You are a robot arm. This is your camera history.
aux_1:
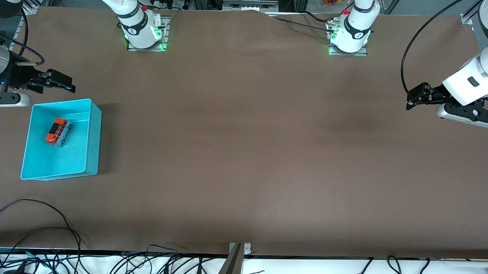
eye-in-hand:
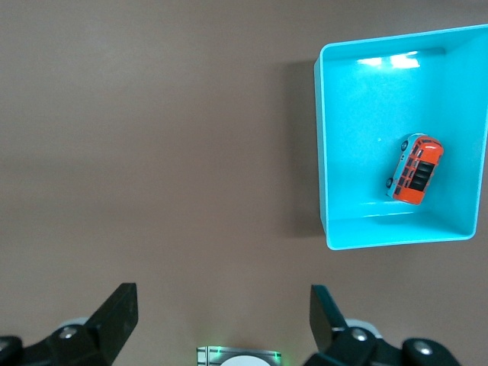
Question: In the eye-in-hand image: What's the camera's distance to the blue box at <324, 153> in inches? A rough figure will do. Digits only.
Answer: 18

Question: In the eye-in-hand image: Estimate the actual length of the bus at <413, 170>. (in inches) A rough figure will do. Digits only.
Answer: 5

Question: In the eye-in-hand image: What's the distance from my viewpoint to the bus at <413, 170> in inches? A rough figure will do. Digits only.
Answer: 20

